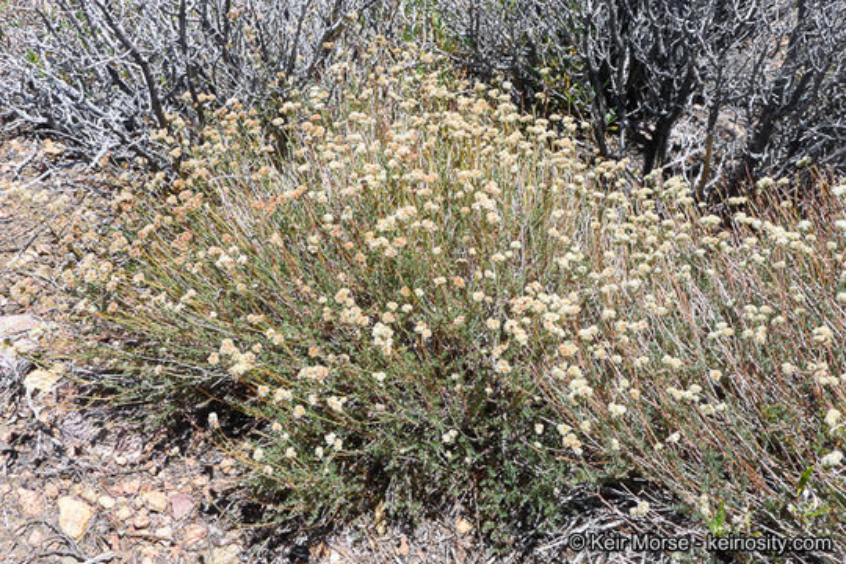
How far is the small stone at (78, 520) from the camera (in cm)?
253.5
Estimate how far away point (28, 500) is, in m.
2.598
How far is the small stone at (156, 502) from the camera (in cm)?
260.0
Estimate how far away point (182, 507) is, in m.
2.576
